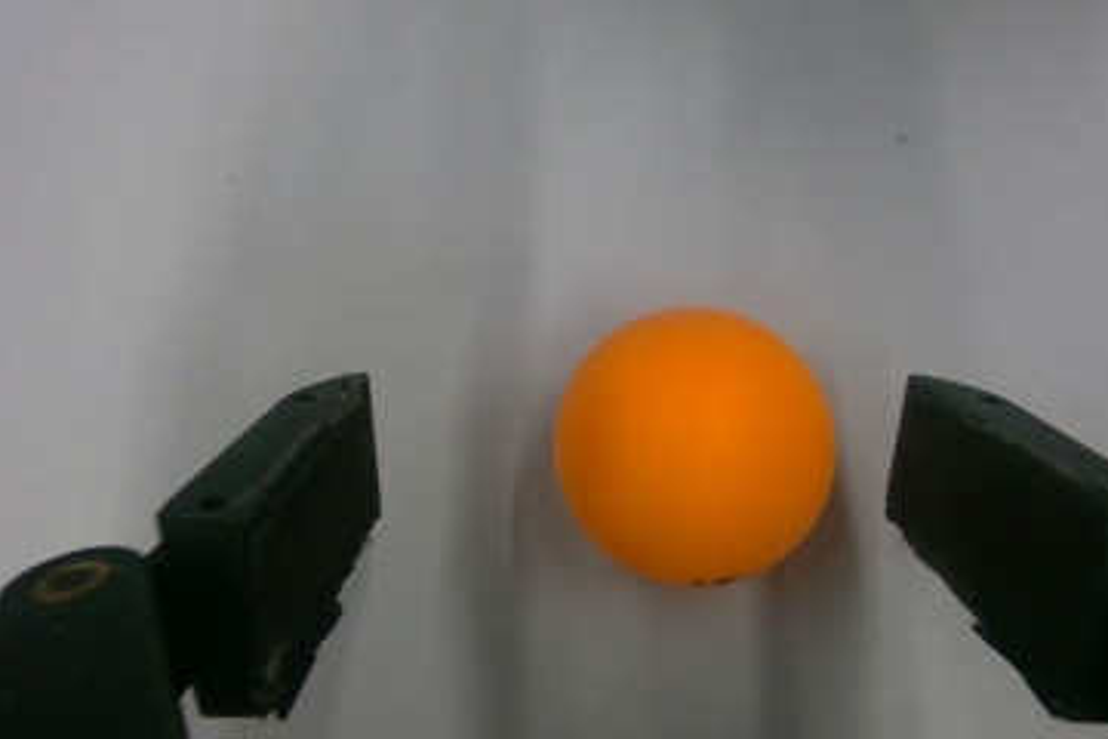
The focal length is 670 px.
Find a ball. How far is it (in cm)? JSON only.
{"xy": [697, 448], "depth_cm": 8.3}
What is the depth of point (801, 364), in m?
0.094
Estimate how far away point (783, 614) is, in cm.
11.5
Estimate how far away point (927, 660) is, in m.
0.111
